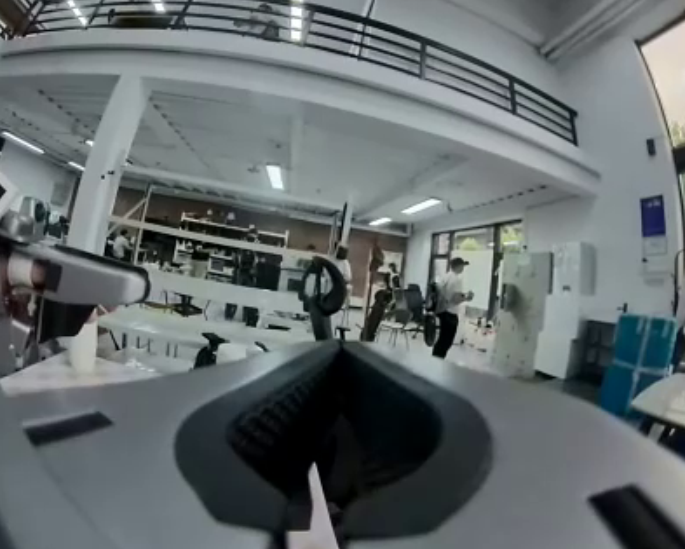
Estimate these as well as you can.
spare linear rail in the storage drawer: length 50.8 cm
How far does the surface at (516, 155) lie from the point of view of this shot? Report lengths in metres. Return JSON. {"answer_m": 2.26}
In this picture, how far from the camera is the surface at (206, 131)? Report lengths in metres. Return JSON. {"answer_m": 3.06}
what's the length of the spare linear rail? The spare linear rail is 50.8 cm long.
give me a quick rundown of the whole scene It's a wide-angle view of a bright, white-walled workshop or lab with a railed upper level curving overhead. Several people are standing around in the background among tables, chairs and shelving. The grey and black gripper fills the foreground, with part of some other equipment at the left edge.
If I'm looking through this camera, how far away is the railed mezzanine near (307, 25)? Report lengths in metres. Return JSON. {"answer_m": 1.85}
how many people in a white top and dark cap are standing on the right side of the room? Just one.
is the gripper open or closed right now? The gripper looks open, with a dark gap between its jaws.
